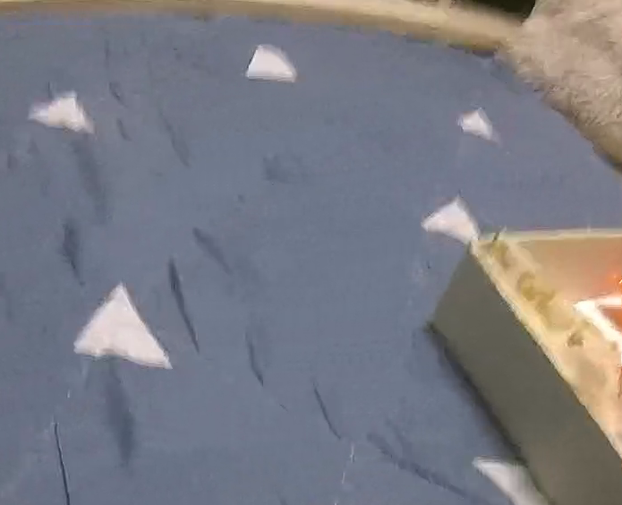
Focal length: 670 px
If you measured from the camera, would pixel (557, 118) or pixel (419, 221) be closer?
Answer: pixel (419, 221)
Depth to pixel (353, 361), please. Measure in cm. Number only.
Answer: 28.1
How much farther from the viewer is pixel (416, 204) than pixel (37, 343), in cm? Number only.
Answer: 15.7
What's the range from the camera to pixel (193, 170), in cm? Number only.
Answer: 34.2
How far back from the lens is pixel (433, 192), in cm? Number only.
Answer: 40.3
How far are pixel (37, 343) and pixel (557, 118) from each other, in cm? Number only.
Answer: 48.4
